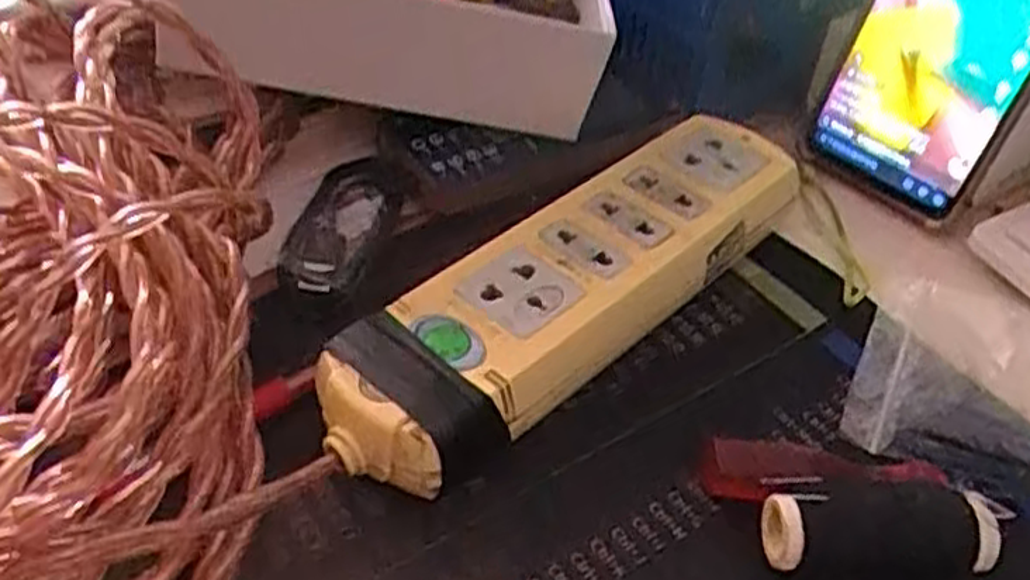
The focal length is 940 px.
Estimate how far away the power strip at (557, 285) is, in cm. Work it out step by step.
Edge pixels: (331, 454), (772, 143)
True size ≈ 19.2 cm
Size in the image = √((772 - 331)² + (454 - 143)²) = 540 px
Distance from the camera = focal length × true size / size in the image = 940 × 19.2 / 540 = 33.4 cm
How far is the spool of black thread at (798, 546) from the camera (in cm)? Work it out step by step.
Edge pixels: (760, 530), (1002, 530)
True size ≈ 7.1 cm
Size in the image = 1002 - 760 = 242 px
Distance from the camera = focal length × true size / size in the image = 940 × 7.1 / 242 = 27.6 cm
